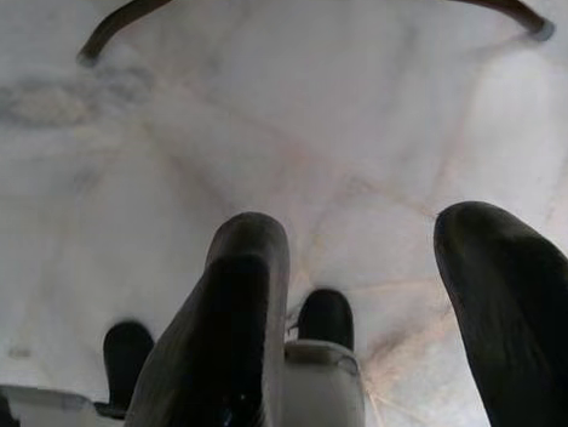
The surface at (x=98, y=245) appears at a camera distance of 692 millimetres.
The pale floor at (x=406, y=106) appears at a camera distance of 649 millimetres.
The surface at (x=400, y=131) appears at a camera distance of 648 millimetres.
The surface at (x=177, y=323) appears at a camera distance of 73 millimetres.
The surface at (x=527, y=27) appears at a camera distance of 603 millimetres.
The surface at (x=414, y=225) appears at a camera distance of 636 millimetres.
